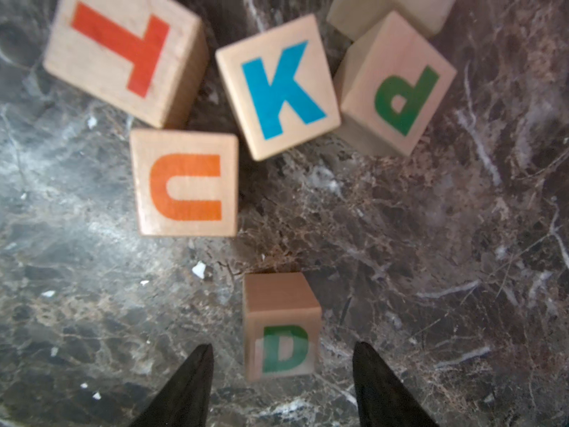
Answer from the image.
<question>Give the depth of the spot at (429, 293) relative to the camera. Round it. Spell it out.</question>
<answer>six inches</answer>
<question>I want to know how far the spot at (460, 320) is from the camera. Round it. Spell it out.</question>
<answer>six inches</answer>
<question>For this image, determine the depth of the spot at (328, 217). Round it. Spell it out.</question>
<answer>five inches</answer>
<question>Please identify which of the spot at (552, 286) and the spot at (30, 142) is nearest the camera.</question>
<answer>the spot at (30, 142)</answer>
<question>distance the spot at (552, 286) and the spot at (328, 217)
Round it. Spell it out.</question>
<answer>seven inches</answer>
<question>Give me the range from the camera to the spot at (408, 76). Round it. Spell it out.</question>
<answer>three inches</answer>
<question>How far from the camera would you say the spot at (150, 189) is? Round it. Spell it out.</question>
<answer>three inches</answer>
